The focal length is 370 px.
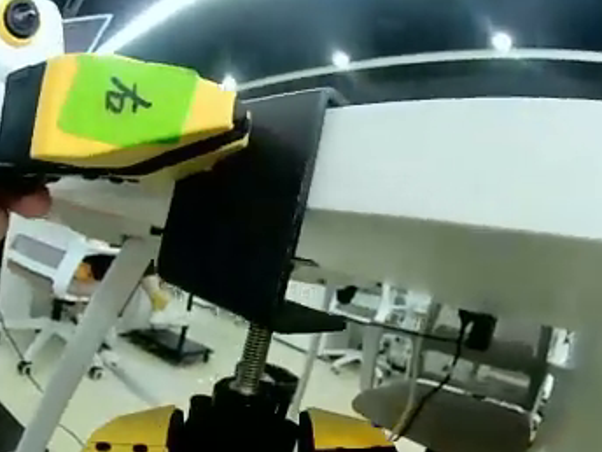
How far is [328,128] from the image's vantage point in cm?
7.8

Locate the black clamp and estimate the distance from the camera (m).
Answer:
(240,211), 0.086 m

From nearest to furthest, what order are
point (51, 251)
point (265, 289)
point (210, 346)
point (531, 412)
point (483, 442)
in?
point (265, 289) → point (483, 442) → point (531, 412) → point (51, 251) → point (210, 346)

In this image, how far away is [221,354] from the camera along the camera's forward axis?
234.1cm

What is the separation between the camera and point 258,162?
0.09 metres

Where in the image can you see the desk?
[546,188]

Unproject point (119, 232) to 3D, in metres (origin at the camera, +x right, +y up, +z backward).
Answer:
(-0.301, -0.010, -0.566)

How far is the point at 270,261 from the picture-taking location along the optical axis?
0.08m

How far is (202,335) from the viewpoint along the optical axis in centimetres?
268.8

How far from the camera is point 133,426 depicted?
8.1 centimetres

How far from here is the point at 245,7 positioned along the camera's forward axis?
2995 mm

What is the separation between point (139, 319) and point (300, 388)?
1305 millimetres

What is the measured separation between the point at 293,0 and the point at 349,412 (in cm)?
314.4

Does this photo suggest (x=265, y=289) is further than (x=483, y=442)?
No

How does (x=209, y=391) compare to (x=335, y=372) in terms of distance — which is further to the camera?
(x=335, y=372)

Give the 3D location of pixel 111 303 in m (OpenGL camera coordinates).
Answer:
(-0.346, -0.145, -0.604)

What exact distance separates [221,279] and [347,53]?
3756 mm

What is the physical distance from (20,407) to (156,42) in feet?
13.14

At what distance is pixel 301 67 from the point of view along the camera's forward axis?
12.465 feet
